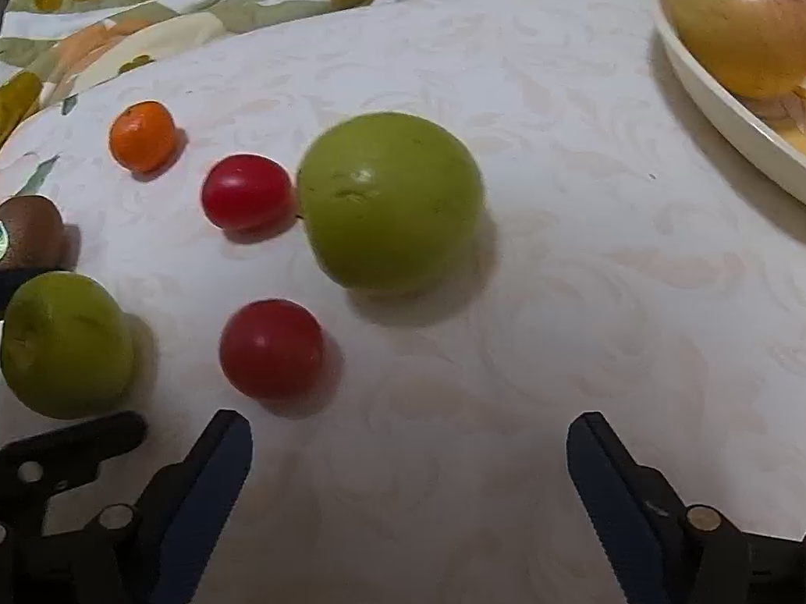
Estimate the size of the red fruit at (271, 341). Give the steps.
Actual span ≈ 2.9 cm
Edges: (271, 299), (271, 399)
Span in the image = 399 − 299 = 100 px
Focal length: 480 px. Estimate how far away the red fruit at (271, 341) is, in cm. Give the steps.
Depth = focal length × actual span ÷ span in the image = 480 × 2.9 ÷ 100 = 13.9 cm
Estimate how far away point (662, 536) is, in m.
0.065
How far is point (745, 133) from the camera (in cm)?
13.0
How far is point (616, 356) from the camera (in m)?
0.134
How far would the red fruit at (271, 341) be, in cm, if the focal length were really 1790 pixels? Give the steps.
Depth = focal length × actual span ÷ span in the image = 1790 × 2.9 ÷ 100 = 51.9 cm
